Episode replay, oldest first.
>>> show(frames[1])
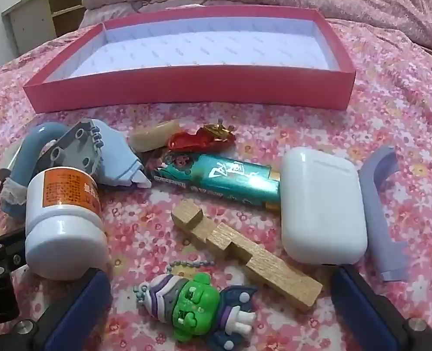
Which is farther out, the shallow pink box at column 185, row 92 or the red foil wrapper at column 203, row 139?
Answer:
The shallow pink box
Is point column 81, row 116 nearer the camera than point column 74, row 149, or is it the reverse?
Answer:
Point column 74, row 149
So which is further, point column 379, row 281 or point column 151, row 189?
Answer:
Point column 151, row 189
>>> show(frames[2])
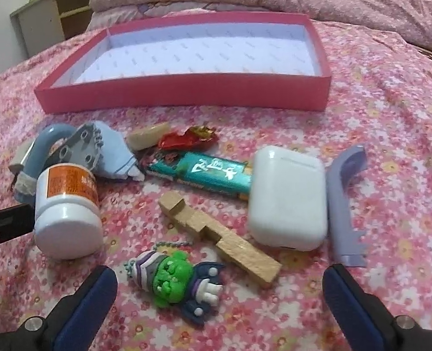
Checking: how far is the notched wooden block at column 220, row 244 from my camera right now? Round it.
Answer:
13 cm
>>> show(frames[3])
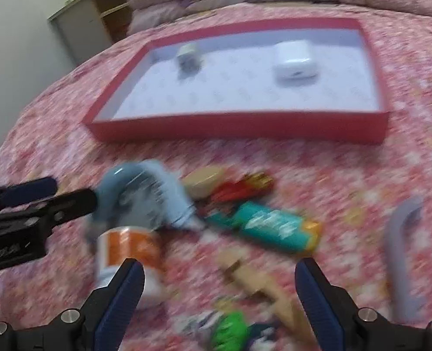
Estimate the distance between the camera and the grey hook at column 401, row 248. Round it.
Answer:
12 cm
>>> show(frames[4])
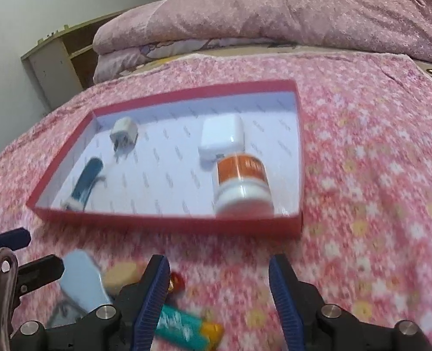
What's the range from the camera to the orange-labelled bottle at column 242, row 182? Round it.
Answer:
17 cm
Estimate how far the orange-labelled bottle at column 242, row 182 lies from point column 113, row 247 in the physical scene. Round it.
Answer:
13 cm
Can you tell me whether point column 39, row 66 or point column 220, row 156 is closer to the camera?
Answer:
Point column 220, row 156
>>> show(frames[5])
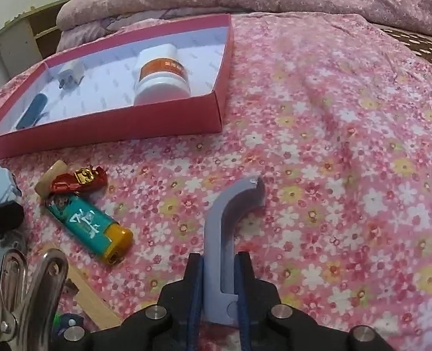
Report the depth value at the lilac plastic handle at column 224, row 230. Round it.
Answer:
12 cm
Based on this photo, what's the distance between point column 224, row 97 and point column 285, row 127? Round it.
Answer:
5 cm
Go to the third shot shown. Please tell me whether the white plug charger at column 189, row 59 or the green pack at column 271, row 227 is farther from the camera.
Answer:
The white plug charger
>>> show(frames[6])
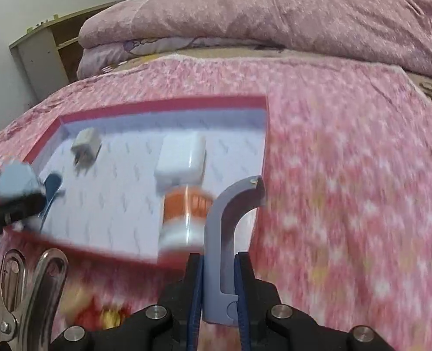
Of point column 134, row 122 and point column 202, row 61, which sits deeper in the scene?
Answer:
Point column 202, row 61
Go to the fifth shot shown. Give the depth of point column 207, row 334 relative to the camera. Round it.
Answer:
10 cm
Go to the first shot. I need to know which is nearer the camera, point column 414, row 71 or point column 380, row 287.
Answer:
Point column 380, row 287
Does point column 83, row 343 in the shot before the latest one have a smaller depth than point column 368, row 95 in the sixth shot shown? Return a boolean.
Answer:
True
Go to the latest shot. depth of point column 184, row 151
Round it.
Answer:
23 cm
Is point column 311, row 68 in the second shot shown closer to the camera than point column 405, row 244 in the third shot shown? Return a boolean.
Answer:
False
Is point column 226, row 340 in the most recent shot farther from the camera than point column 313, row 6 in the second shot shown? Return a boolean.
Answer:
False
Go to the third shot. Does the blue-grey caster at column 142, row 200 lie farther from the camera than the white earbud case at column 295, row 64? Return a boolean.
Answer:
False
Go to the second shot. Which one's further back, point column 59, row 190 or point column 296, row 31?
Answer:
Point column 296, row 31
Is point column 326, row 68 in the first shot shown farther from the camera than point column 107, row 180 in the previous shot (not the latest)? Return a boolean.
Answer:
True
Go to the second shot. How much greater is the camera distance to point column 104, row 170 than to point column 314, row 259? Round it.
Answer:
4 cm
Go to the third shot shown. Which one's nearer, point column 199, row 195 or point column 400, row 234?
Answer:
Point column 400, row 234
